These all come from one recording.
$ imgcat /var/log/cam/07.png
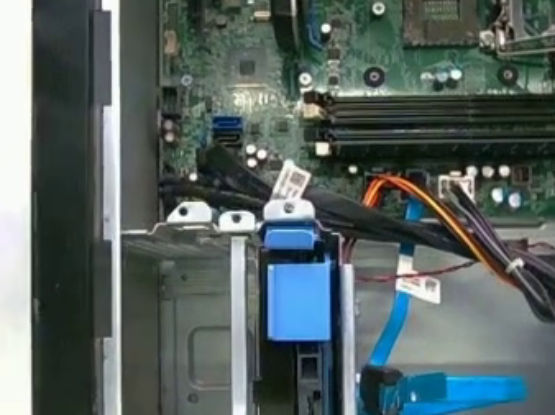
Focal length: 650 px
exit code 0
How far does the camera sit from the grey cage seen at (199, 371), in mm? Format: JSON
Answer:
{"estimate_mm": 372}
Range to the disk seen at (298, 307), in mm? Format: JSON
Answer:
{"estimate_mm": 220}
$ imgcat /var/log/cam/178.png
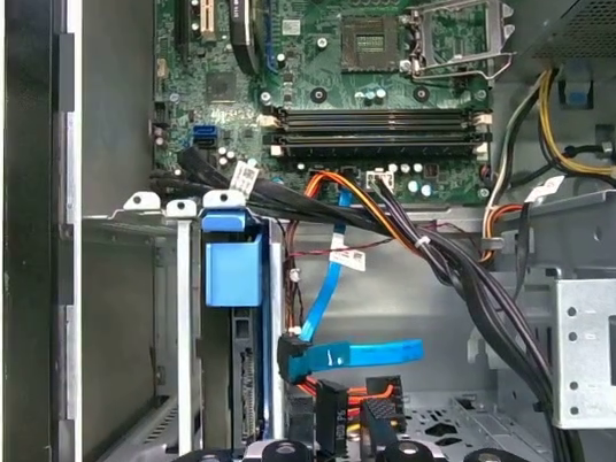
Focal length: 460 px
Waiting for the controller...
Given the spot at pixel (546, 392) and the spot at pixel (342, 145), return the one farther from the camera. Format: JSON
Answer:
{"estimate": "spot at pixel (342, 145)"}
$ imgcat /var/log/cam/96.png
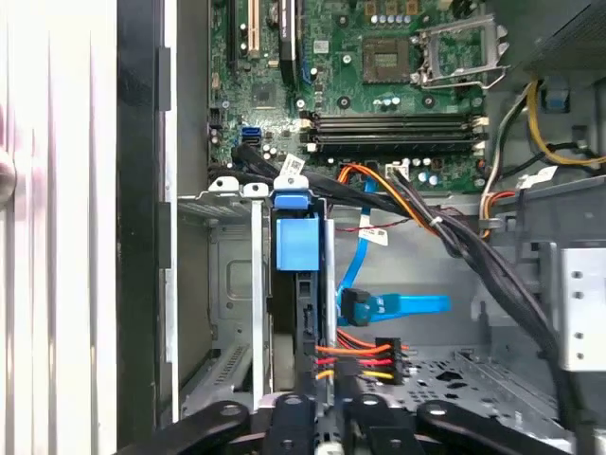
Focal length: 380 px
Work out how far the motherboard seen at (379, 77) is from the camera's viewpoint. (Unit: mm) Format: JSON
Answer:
{"estimate_mm": 334}
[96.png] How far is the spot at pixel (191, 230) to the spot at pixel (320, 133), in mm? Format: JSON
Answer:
{"estimate_mm": 136}
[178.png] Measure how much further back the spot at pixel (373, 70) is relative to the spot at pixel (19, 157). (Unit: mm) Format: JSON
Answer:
{"estimate_mm": 163}
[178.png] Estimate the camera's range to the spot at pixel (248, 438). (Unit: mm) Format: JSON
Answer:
{"estimate_mm": 189}
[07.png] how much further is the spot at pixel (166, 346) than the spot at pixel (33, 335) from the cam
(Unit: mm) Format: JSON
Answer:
{"estimate_mm": 167}
